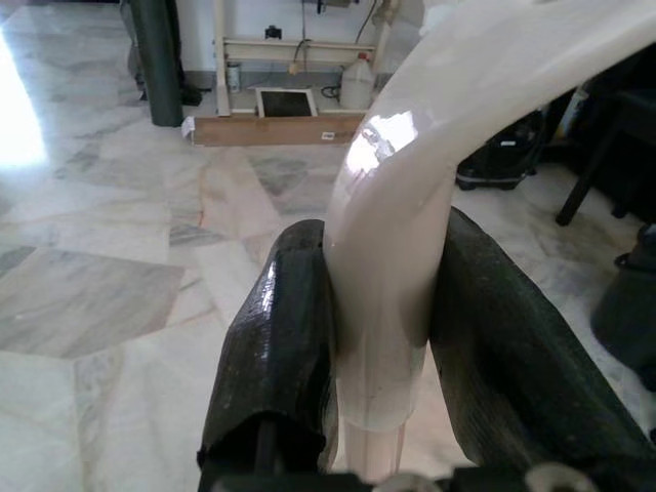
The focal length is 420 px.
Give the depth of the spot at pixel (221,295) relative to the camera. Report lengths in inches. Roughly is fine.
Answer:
41 inches
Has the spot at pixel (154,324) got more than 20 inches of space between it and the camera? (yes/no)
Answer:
yes
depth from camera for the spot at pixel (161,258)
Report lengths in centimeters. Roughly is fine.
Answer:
111 centimeters
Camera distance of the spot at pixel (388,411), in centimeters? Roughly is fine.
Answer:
10 centimeters
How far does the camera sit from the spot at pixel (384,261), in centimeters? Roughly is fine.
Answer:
7 centimeters
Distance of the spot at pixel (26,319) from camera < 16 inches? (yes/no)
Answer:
no
